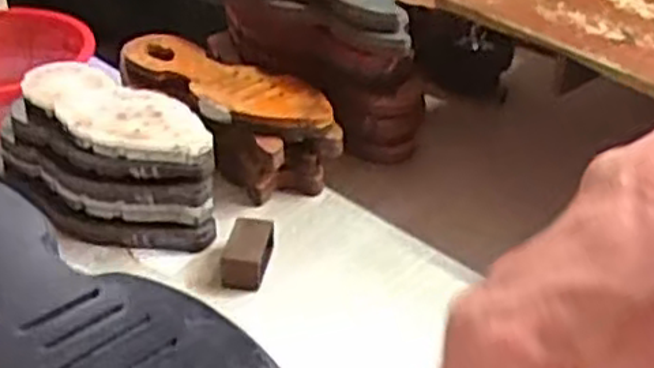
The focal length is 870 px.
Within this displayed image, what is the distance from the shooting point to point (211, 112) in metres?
0.903

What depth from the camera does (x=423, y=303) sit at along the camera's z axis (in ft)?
2.673

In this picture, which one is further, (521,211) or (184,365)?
(521,211)

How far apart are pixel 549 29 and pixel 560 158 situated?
20.6cm

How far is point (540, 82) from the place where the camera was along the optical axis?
1.107 metres

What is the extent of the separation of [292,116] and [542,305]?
60.0cm

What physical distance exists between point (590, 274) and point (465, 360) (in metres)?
0.053

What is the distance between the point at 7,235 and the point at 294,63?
519 mm

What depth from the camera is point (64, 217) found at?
858 millimetres

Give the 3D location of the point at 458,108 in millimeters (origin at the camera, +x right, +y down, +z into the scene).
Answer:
(167, -96, 1113)

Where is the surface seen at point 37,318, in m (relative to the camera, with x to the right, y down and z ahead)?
(-0.141, 0.065, 0.424)

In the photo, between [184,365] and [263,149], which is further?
[263,149]

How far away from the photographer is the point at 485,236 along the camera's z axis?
3.183 ft

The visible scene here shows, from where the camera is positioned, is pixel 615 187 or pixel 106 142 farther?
pixel 106 142

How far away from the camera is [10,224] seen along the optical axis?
1.628 ft

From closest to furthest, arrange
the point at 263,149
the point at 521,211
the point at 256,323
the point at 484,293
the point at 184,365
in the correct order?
the point at 484,293, the point at 184,365, the point at 256,323, the point at 263,149, the point at 521,211

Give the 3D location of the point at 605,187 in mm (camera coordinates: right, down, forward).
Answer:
(107, 1, 341)

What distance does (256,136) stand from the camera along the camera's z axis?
88.2 centimetres

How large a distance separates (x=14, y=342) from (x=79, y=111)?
0.462 meters

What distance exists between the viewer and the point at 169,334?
0.415m

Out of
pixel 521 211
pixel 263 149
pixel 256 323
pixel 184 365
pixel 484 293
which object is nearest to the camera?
pixel 484 293

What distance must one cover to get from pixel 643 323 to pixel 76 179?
2.085 ft

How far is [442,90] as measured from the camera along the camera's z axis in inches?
43.37
